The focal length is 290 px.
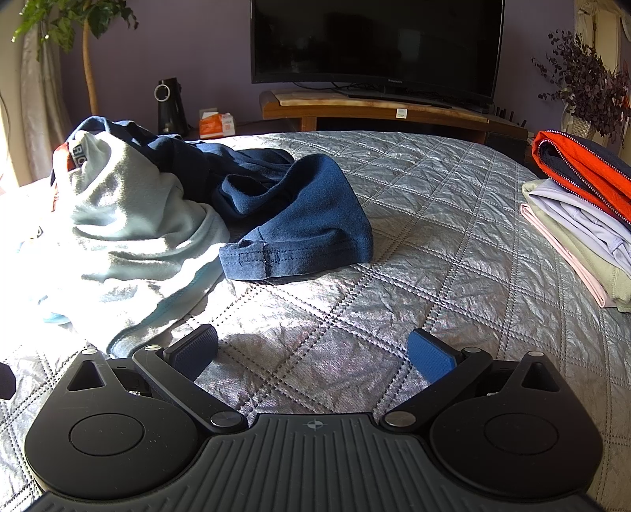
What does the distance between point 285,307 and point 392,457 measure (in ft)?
0.425

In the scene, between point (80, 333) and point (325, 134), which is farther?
point (325, 134)

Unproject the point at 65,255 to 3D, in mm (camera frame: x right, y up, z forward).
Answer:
(-174, 7, 152)

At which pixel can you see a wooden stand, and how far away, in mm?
(378, 108), 839 mm

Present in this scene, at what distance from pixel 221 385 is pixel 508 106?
185.0 cm

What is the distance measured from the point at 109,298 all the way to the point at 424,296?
0.199 metres

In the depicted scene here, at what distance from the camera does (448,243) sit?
22.8 cm

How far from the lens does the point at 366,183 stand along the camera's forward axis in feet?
1.017

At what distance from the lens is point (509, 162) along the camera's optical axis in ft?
1.452

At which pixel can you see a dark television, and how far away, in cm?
(375, 43), 81.2 cm

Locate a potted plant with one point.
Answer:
(71, 23)

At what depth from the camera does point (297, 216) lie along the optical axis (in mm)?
192

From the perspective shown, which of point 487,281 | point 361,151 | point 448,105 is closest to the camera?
point 487,281

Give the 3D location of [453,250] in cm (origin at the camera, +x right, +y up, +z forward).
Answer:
(11.1, 1.2, 21.9)

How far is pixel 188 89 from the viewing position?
35.82 inches

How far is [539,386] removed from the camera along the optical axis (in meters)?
0.065

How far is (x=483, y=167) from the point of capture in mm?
403

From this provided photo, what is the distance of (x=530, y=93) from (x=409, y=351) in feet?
6.299

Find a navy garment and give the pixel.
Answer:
(299, 224)

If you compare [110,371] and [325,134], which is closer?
[110,371]

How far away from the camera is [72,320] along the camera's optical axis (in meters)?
0.141
